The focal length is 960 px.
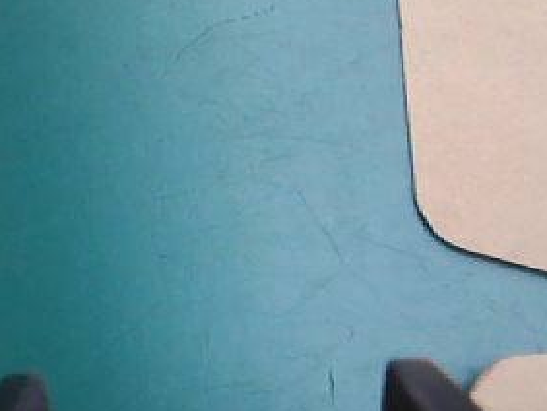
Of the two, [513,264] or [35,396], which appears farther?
[513,264]

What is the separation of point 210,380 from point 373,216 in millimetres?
74

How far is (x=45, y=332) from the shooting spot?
0.967ft

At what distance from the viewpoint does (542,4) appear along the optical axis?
1.088 feet

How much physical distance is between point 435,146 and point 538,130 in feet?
0.11

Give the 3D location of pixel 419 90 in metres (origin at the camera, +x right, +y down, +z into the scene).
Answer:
(0.048, -0.038, 0.321)

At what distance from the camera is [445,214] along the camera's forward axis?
0.31 meters

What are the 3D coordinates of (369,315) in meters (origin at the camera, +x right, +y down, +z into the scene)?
(0.030, 0.034, 0.301)

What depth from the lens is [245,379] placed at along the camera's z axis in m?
0.29

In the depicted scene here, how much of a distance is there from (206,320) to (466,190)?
9.3 cm

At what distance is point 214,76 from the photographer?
321mm

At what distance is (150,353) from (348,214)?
3.02 inches

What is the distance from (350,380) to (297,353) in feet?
0.06

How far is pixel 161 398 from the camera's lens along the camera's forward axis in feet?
0.95

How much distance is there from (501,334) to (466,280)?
0.02 metres

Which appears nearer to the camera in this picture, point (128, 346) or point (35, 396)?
point (35, 396)

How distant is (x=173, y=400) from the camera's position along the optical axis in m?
0.29

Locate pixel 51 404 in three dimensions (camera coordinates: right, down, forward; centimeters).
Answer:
(-6.7, 6.1, 28.9)

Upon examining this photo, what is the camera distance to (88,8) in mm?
327

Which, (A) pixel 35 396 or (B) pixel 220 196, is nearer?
(A) pixel 35 396

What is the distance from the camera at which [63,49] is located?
32.2cm
